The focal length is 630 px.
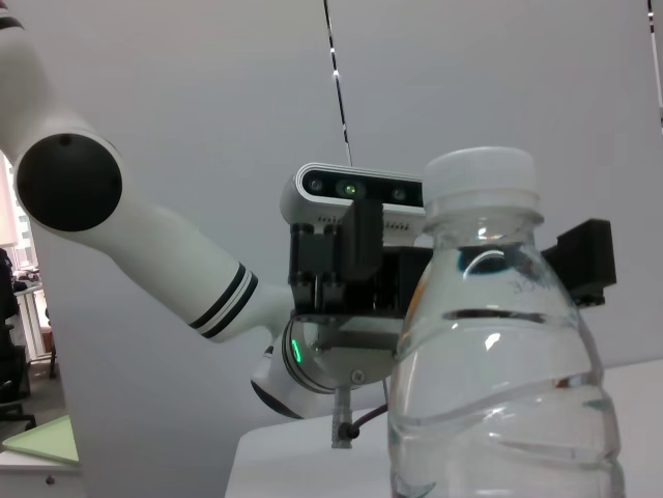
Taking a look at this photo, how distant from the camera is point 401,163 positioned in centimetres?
81.5

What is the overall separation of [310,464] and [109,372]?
11.70 inches

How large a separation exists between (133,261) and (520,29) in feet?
1.975

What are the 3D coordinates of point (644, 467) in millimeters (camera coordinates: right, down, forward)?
(273, 193, 563)

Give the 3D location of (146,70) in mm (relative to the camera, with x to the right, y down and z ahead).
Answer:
(-239, -225, 788)

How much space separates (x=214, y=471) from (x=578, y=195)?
594mm

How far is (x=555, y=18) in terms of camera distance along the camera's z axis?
2.647 ft

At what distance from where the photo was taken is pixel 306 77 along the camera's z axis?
80.0cm

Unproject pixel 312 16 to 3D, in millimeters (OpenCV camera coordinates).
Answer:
(-33, -295, 793)

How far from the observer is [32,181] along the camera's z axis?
0.387m

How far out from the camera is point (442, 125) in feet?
2.667

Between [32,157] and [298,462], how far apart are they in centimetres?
43.9

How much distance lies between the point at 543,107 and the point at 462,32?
141 millimetres

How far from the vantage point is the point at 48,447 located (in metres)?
1.673

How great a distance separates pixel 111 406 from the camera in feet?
2.640

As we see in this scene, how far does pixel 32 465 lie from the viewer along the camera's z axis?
158.3cm

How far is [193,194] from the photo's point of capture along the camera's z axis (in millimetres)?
803

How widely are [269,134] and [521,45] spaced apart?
13.42 inches
